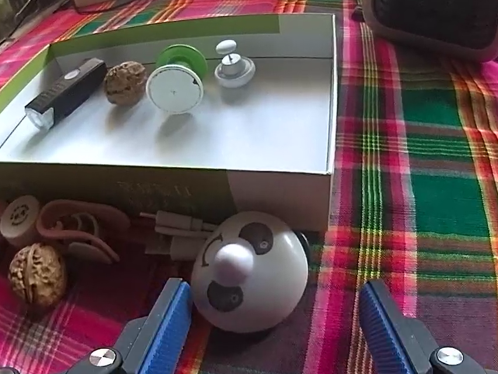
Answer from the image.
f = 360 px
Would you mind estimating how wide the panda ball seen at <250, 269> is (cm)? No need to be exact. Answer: 4
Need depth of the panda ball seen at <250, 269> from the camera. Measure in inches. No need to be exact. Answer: 5
